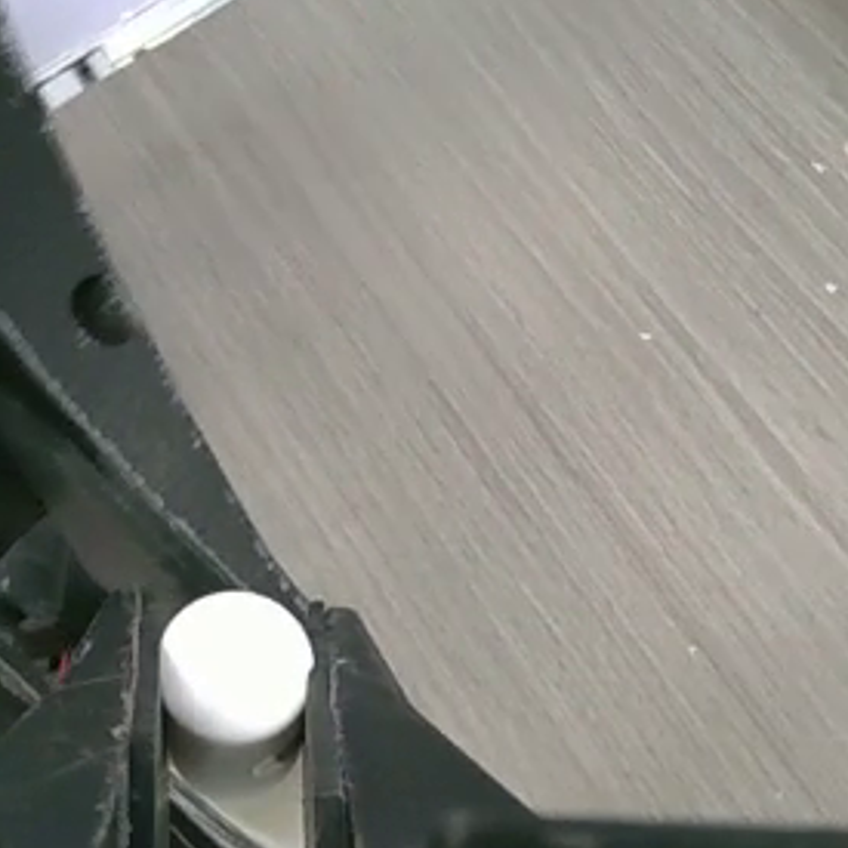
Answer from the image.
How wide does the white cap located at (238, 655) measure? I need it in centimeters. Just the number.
1.5

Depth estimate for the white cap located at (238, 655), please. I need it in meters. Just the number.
0.126

